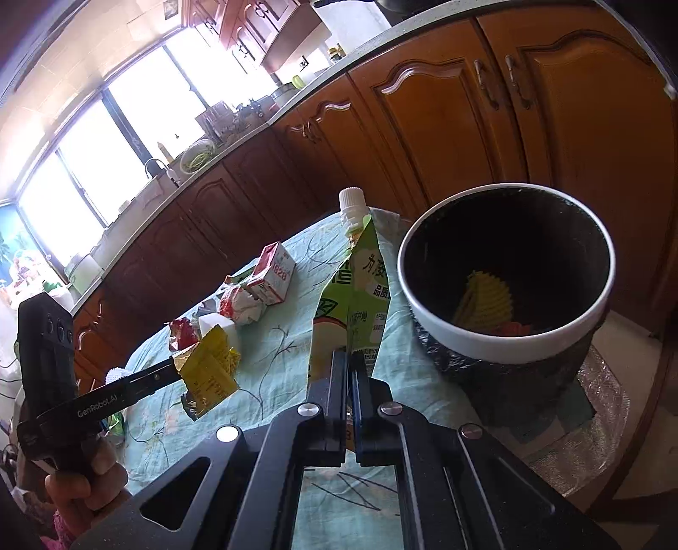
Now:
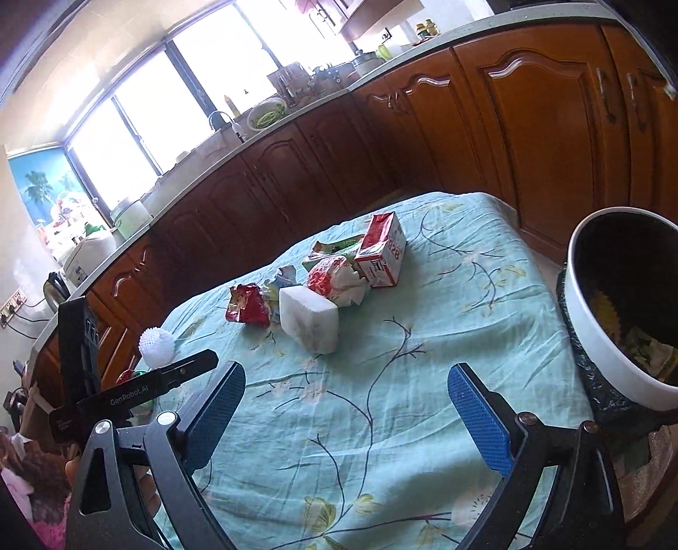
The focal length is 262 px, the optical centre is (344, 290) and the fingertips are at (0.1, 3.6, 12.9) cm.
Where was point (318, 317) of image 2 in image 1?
[222, 334]
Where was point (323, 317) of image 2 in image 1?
[225, 333]
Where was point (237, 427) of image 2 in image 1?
[183, 430]
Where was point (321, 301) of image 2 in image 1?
[225, 321]
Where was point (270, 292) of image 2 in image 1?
[196, 322]
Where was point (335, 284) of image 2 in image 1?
[235, 307]
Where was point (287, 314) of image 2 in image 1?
[205, 337]
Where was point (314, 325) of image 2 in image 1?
[220, 340]
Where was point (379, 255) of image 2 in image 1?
[262, 279]
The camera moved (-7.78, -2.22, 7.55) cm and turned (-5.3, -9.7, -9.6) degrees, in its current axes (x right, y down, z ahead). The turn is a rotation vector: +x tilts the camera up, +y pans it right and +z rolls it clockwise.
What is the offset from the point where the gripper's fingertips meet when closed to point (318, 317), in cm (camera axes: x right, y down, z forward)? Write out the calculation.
In image 1: (222, 334)
Lens distortion: too large to triangulate
Depth ≈ 23.5 cm
Right of the camera = (x - centre x) * depth / focal length = (318 - 344) * 23.5 / 262 = -2.3 cm
Down from the camera = (y - centre y) * depth / focal length = (317 - 290) * 23.5 / 262 = 2.4 cm
Offset = (right, down, depth) - fingertips = (-2.3, 2.4, 23.5) - (0.1, 3.6, 12.9) = (-2.4, -1.2, 10.6) cm
Is that point where the fingertips would close? no
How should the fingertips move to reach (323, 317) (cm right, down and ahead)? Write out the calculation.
In image 1: (225, 333)
Lens distortion: too large to triangulate
Depth ≈ 23.6 cm
Right of the camera = (x - centre x) * depth / focal length = (323 - 344) * 23.6 / 262 = -1.9 cm
Down from the camera = (y - centre y) * depth / focal length = (317 - 290) * 23.6 / 262 = 2.4 cm
Offset = (right, down, depth) - fingertips = (-1.9, 2.4, 23.6) - (0.1, 3.6, 12.9) = (-2.0, -1.2, 10.7) cm
Is that point where the fingertips would close? no
